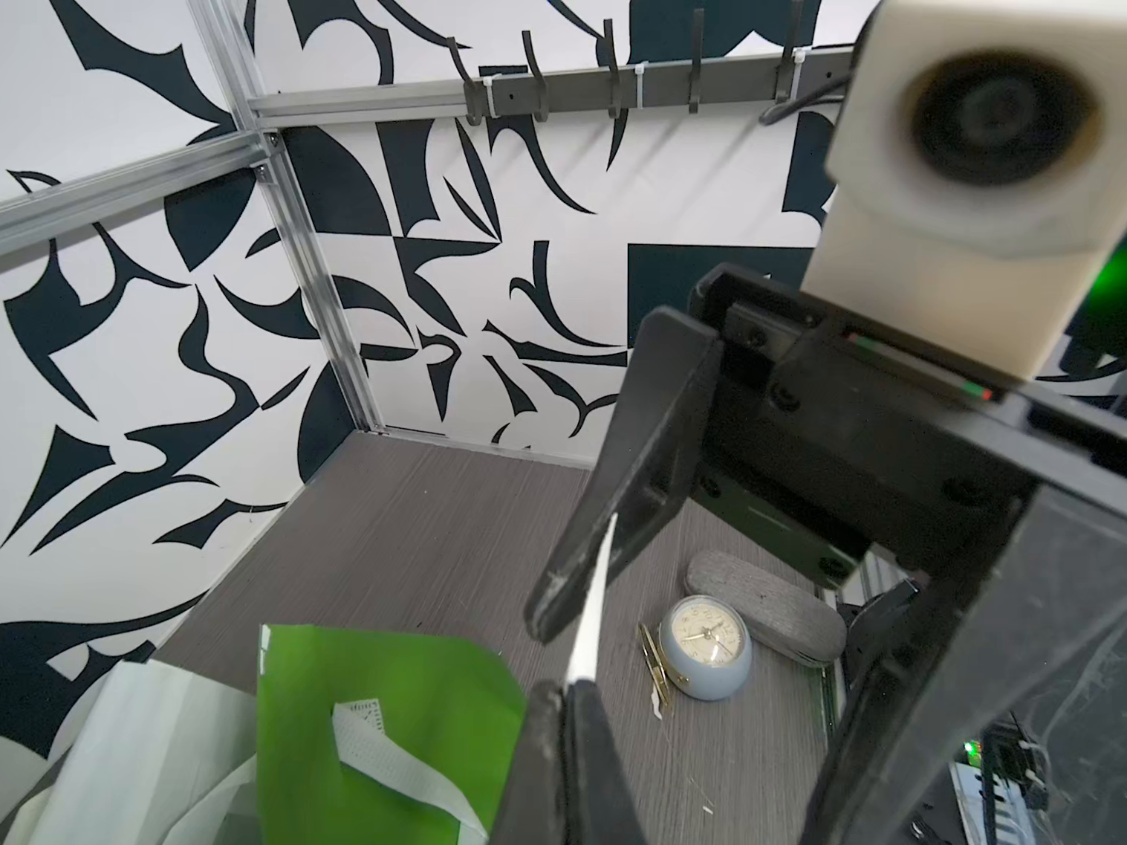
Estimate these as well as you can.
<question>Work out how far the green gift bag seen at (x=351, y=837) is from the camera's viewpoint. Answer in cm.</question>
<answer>23.8 centimetres or so.</answer>
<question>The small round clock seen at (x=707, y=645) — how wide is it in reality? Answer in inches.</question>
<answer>I'd put it at 3.4 inches.</answer>
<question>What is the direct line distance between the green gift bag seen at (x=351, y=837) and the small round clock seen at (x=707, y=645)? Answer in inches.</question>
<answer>It's about 13.2 inches.</answer>
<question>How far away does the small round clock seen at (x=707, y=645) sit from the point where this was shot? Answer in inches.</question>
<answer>18.6 inches.</answer>
